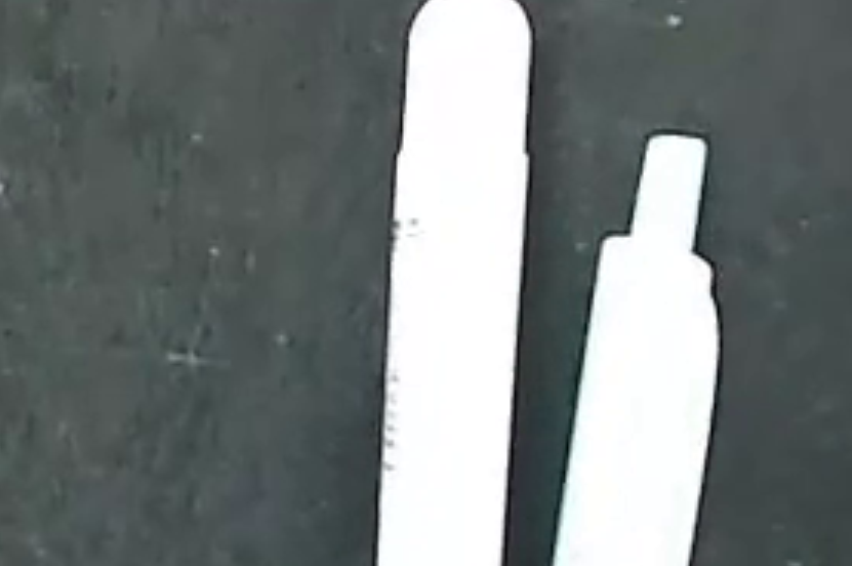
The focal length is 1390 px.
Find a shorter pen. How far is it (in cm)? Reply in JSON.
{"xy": [641, 438], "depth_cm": 14.1}
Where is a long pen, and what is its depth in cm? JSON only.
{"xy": [432, 487], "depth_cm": 14.0}
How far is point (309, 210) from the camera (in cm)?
14.3
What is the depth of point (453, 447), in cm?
13.9
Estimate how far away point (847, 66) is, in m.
0.14
